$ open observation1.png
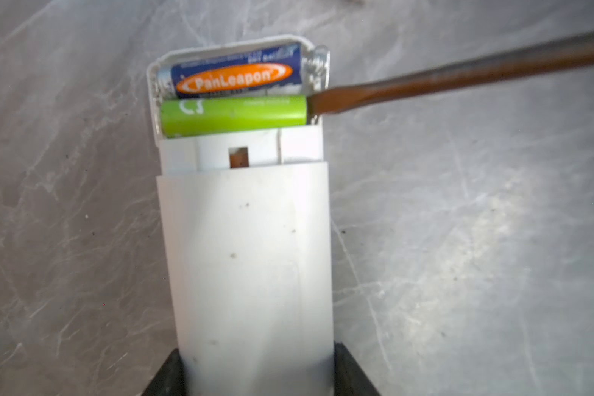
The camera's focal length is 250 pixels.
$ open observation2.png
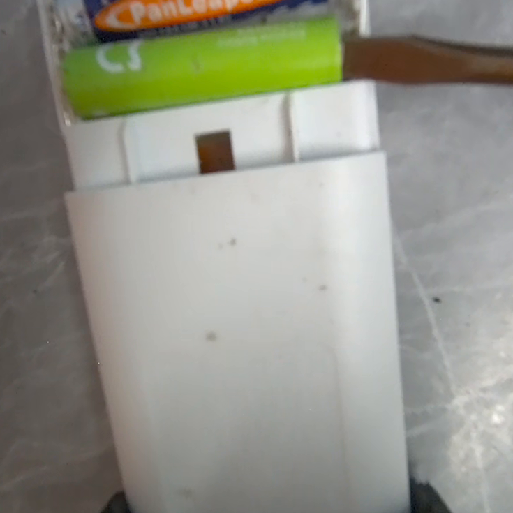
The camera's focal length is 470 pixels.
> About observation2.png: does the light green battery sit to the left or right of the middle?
left
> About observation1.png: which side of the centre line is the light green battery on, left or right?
left
